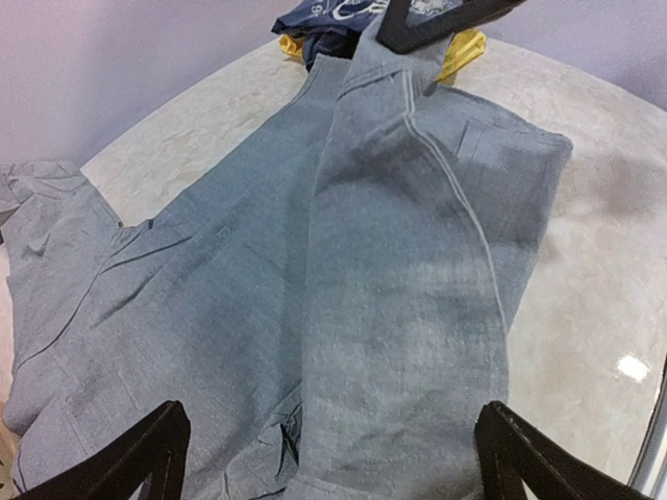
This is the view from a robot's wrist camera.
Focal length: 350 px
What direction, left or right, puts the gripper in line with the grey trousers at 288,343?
Left.
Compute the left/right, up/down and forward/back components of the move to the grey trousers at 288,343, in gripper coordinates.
Left 3.0 centimeters, then down 7.5 centimeters, then forward 12.4 centimeters.
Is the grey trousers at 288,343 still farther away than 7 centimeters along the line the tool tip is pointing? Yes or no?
Yes.
